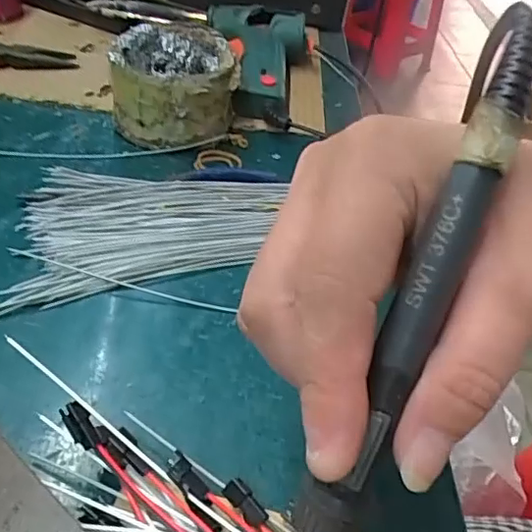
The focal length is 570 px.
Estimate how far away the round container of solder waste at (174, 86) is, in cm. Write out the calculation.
Endpoints: (110, 81), (239, 81)
Real size ~ 9.3 cm
Apparent size = 239 - 110 = 129 px
Depth = focal length * real size / apparent size = 570 * 9.3 / 129 = 41.1 cm
